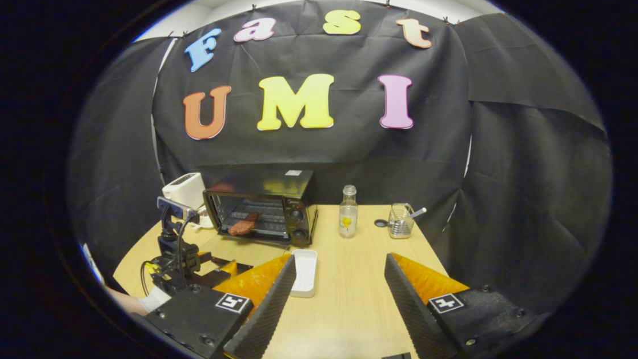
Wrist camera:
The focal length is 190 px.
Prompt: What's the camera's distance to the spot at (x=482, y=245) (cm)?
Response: About 54.7 cm.

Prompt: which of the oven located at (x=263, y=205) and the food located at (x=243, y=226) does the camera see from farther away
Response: That's the oven.

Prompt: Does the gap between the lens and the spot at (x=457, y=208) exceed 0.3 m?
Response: yes

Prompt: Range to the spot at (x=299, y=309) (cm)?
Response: I'd say 29.2 cm.

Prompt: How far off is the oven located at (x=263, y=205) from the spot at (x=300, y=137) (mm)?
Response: Roughly 364 mm.

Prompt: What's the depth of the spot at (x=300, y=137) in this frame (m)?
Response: Roughly 0.784 m.

